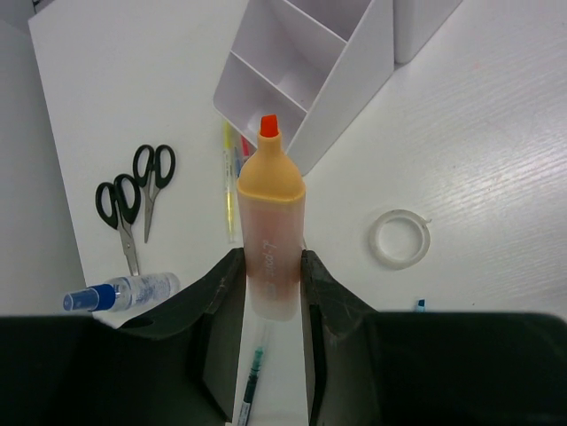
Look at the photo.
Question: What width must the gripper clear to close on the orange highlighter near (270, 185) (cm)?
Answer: I'd estimate 2.2cm.

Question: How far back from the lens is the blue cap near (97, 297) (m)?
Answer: Its depth is about 0.290m.

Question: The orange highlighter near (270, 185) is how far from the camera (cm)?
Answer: Its depth is about 10.9cm.

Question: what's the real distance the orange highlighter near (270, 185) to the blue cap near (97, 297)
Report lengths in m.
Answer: About 0.250m.

